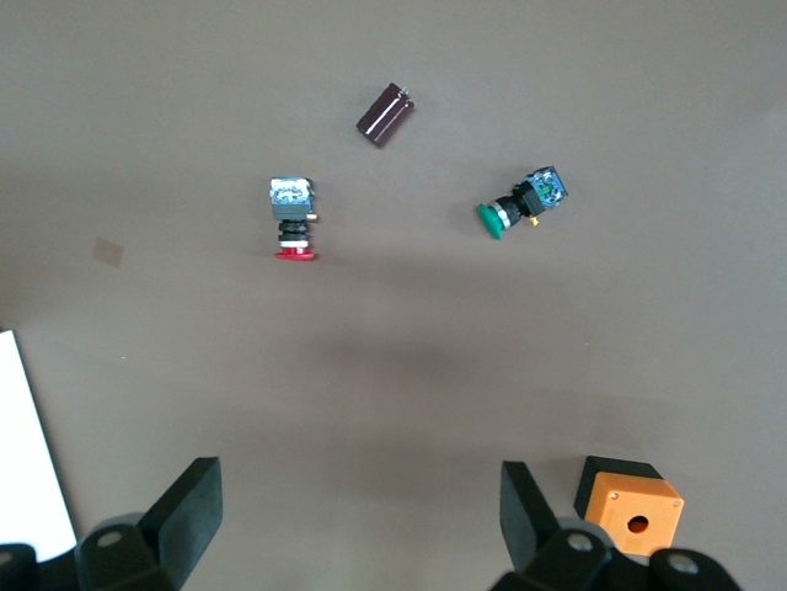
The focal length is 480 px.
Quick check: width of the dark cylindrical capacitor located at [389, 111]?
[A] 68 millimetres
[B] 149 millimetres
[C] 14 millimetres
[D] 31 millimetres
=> [D] 31 millimetres
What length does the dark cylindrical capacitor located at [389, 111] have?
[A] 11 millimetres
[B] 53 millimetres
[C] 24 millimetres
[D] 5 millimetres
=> [B] 53 millimetres
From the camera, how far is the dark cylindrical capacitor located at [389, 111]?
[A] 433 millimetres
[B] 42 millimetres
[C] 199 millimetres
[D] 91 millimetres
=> [A] 433 millimetres
